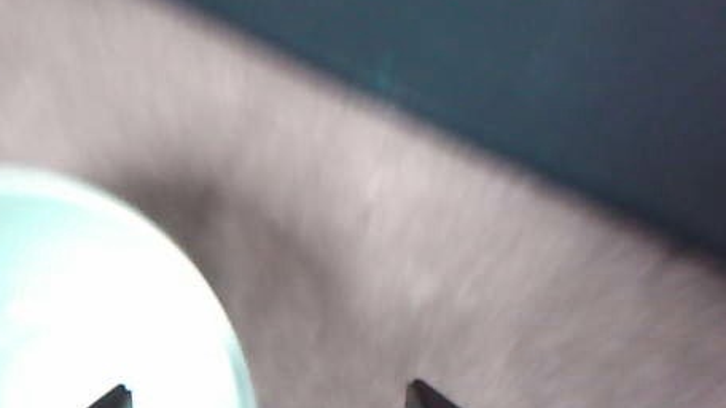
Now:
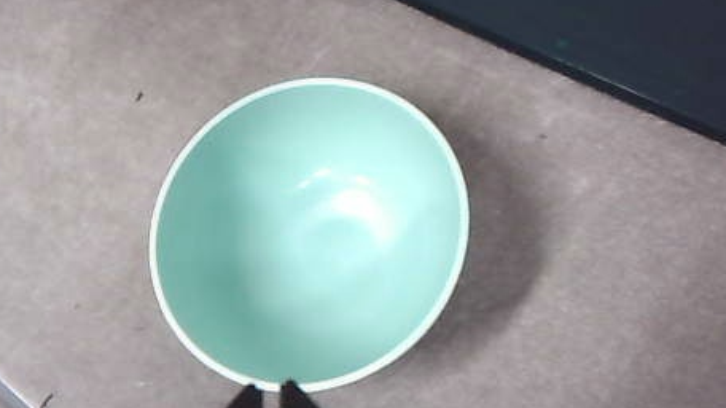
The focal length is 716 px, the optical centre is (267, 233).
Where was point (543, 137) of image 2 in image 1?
[368, 215]
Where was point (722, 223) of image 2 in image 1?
[621, 345]
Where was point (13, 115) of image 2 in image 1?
out of view
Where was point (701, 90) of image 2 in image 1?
[584, 140]
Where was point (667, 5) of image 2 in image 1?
[531, 5]
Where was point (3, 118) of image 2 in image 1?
out of view
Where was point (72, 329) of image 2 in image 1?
out of view
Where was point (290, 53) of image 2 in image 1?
out of view
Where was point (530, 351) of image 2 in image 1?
out of view
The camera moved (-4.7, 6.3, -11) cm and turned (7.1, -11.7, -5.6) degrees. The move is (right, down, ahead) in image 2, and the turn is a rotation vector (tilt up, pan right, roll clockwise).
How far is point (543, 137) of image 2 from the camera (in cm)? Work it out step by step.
Match in image 1: (368, 215)
Lens distortion: small
Corrected for the turn = (368, 215) rotated by (-7.1, 11.7, 5.6) degrees = (522, 324)
Shift in y = 324 - 137 = 187 px
Pixels from centre = 324 - 233 = 91 px
Depth = (focal length * move down - pixels from centre * move ahead) / shift = (716 * 6.3 - 91 * (-11)) / 187 = (4510.8 - (-1001)) / 187 = 5511.8 / 187 = 29.5 cm
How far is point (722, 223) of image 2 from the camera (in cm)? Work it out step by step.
Match in image 1: (621, 345)
Lens distortion: small
Corrected for the turn = (621, 345) rotated by (-7.1, 11.7, 5.6) degrees = (823, 509)
Shift in y = 509 - 223 = 286 px
Pixels from centre = 509 - 233 = 276 px
Depth = (focal length * move down - pixels from centre * move ahead) / shift = (716 * 6.3 - 276 * (-11)) / 286 = (4510.8 - (-3036)) / 286 = 7546.8 / 286 = 26.4 cm
